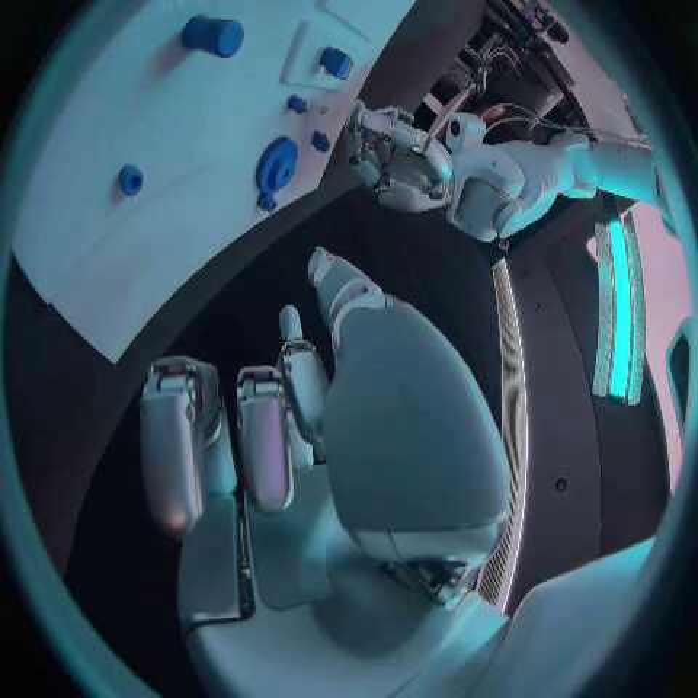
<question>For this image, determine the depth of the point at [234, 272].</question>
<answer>The point at [234, 272] sits about 11.4 inches away.</answer>
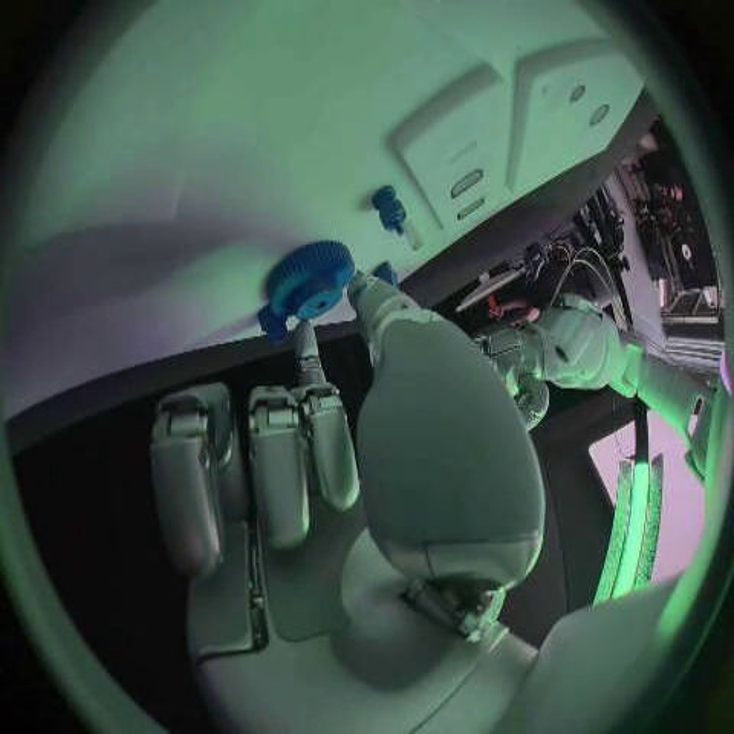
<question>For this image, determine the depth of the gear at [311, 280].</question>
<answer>The gear at [311, 280] sits about 4.7 inches away.</answer>
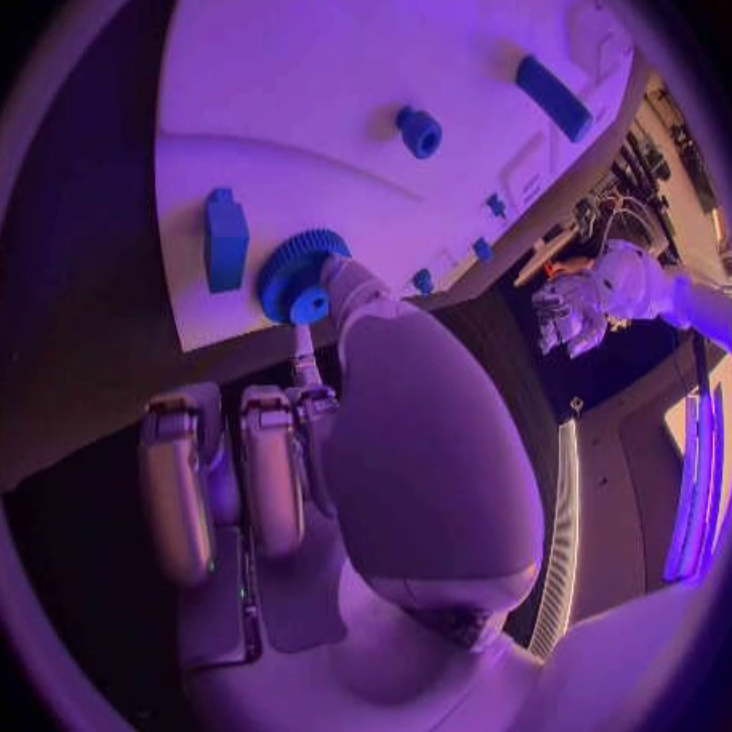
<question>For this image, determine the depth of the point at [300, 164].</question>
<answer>The point at [300, 164] sits about 2.7 inches away.</answer>
